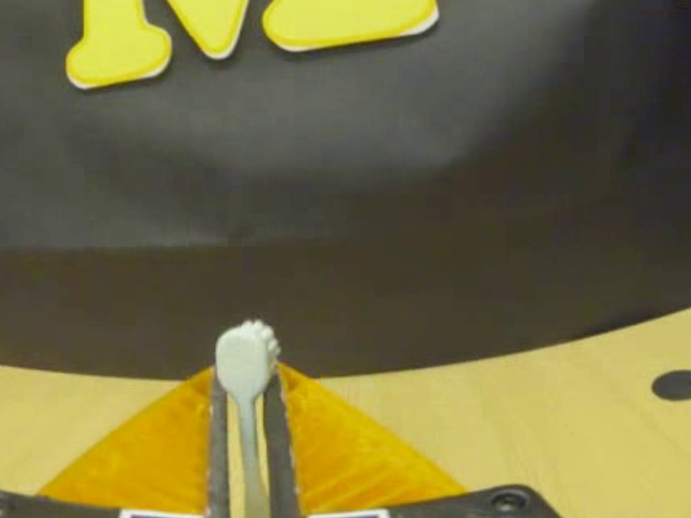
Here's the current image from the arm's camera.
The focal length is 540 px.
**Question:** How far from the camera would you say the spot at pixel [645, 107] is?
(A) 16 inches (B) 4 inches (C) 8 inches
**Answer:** (A)

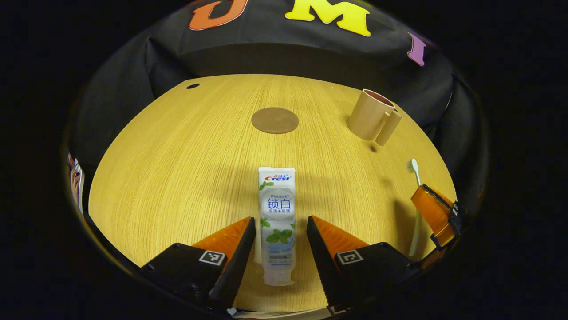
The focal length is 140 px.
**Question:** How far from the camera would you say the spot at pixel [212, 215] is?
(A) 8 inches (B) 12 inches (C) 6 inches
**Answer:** (C)

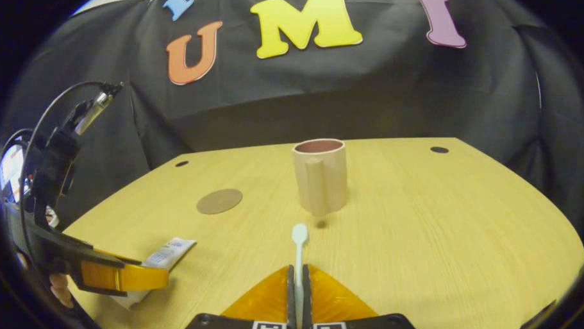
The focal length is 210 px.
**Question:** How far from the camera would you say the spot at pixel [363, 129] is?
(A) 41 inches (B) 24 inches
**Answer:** (B)

